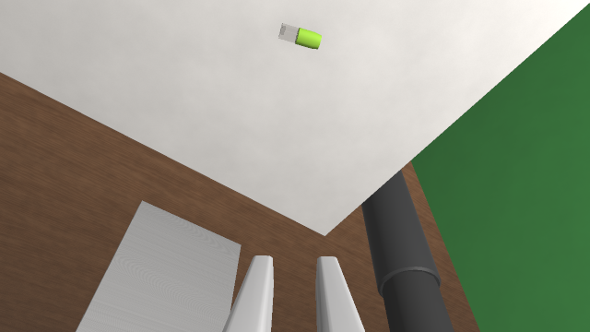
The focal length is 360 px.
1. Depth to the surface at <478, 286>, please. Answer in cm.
62 centimeters
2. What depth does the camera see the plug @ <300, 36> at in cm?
31 centimeters
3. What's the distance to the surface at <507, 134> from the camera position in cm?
73 centimeters
